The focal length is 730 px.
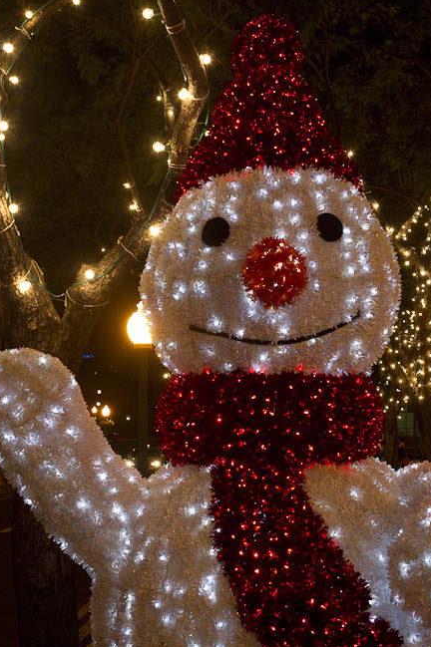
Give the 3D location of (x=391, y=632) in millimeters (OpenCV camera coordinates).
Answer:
(546, 959, 2269)

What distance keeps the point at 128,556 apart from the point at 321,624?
694 mm

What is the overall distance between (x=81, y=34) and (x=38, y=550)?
21.5ft

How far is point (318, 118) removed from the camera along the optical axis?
278cm

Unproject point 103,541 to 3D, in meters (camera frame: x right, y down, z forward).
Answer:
(-0.39, 0.76, 2.56)

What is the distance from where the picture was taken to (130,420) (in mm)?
72260

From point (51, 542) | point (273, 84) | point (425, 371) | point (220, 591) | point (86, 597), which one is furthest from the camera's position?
point (425, 371)

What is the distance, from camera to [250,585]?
7.46 feet

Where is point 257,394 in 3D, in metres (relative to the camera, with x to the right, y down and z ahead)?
(0.14, 0.24, 2.44)

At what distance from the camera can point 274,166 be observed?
2.63 m

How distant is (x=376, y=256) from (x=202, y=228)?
2.13 ft

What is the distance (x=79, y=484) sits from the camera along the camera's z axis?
2.59 m

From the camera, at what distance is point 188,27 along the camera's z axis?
724 centimetres

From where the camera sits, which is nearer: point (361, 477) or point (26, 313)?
point (361, 477)

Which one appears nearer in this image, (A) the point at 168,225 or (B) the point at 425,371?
(A) the point at 168,225

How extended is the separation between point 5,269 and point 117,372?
36.7 meters

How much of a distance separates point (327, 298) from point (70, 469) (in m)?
1.09

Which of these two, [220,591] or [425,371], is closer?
[220,591]

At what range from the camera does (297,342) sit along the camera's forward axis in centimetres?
251

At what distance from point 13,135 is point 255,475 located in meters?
9.24

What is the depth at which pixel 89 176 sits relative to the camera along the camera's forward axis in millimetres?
10976

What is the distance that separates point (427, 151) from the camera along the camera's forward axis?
10.5m

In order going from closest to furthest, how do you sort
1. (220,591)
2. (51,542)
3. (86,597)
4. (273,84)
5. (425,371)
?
(220,591), (273,84), (51,542), (86,597), (425,371)
